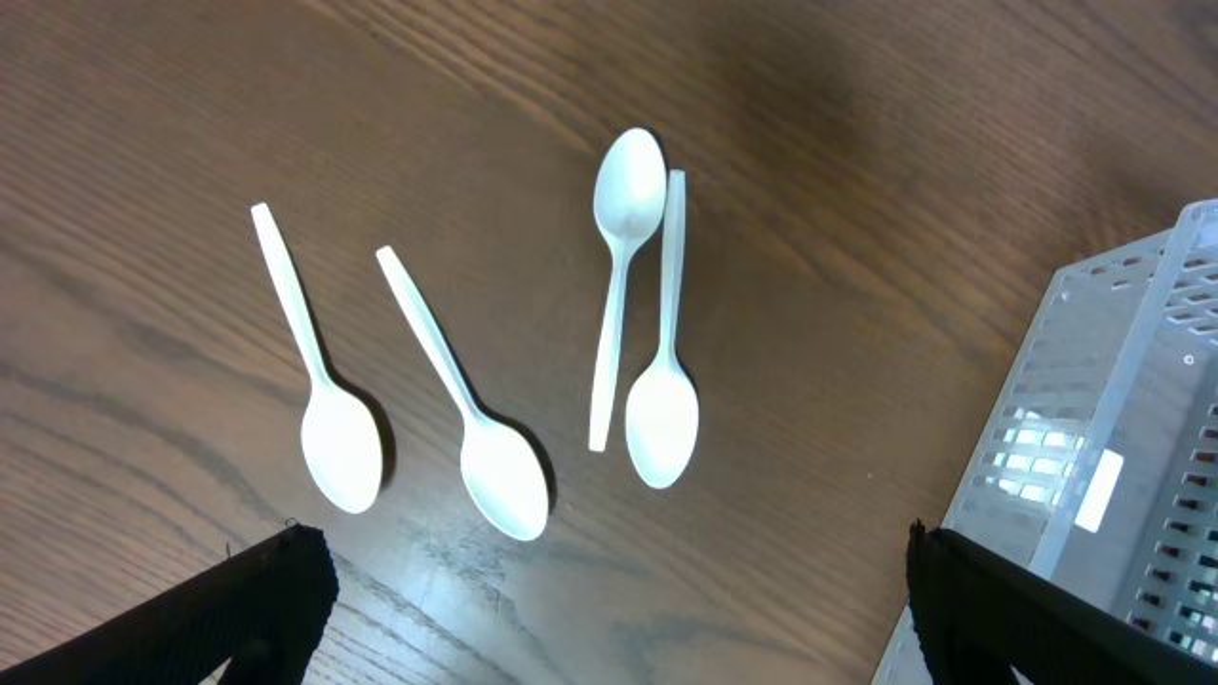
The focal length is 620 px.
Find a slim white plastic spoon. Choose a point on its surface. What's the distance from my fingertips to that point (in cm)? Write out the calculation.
Where the fingertips would meet: pixel (607, 562), depth ≈ 9.5 cm
Slim white plastic spoon: pixel (661, 402), depth ≈ 31.8 cm
Forward = object depth - fingertip depth = 31.8 - 9.5 = 22.3 cm
Right of the fingertips ≈ 2.6 cm
Down from the fingertips ≈ -0.4 cm
Total distance = √(forward² + right² + down²) = √(22.3² + 2.6² + (-0.4)²) = 22.5 cm
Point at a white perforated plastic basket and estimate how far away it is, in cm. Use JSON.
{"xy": [1059, 444], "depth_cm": 27.8}
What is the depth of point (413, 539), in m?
0.32
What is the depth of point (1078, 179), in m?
0.35
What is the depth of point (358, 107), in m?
0.33
